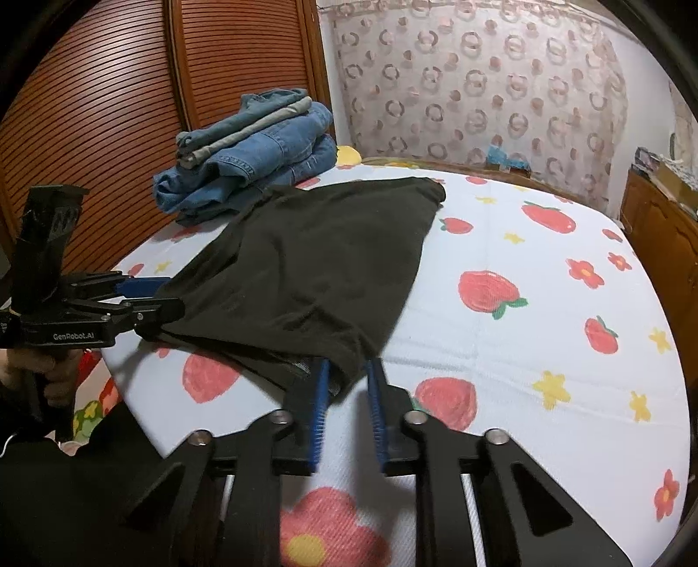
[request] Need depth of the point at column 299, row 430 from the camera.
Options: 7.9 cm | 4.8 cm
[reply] 7.9 cm
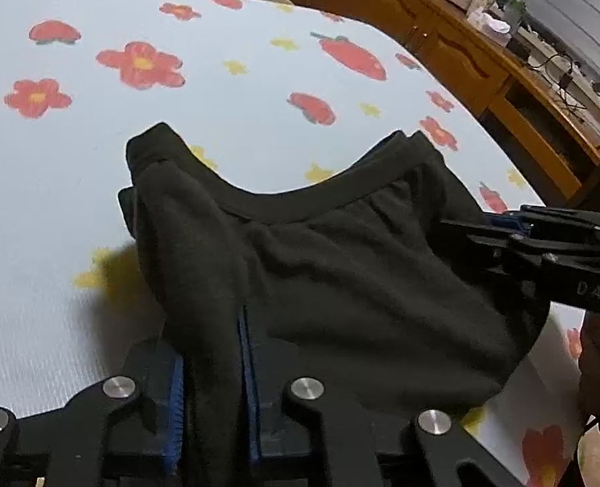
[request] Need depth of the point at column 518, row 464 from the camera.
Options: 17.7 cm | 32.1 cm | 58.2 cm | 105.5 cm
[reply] 17.7 cm
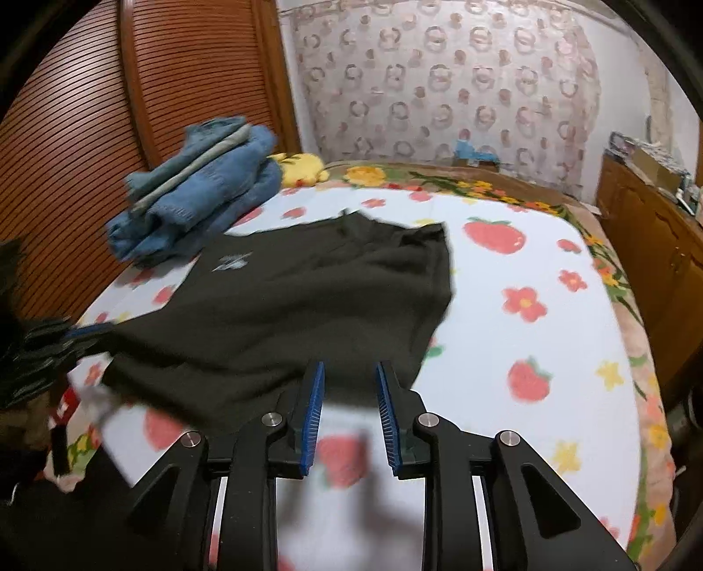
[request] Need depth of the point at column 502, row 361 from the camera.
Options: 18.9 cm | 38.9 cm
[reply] 18.9 cm
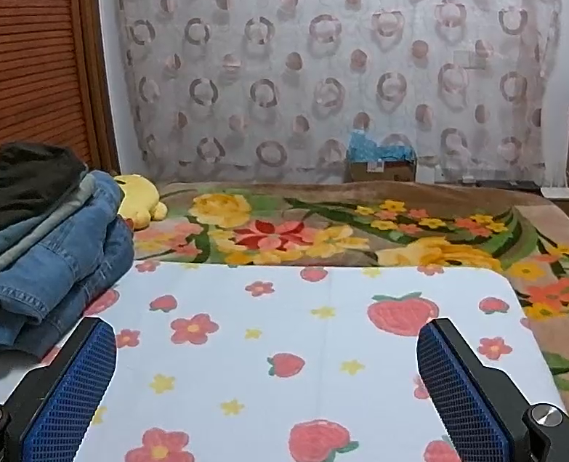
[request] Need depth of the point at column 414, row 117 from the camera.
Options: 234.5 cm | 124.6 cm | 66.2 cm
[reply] 234.5 cm
